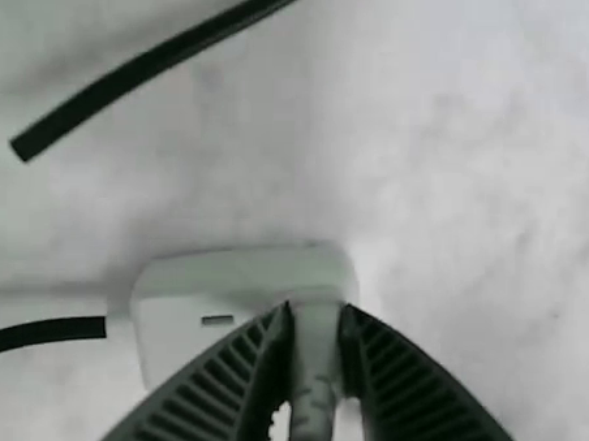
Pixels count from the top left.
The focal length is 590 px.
**Question:** Give the depth of the white two-prong plug at (313, 379) relative to the camera.
**Answer:** Roughly 11.6cm

**Question:** How far is the white outlet block at (233, 301) from me, looking through this camera?
**Answer:** Roughly 14.3cm

**Question:** Tell me which of pixel (104, 143) and pixel (87, 418) is more distant from the lens.
**Answer:** Pixel (87, 418)

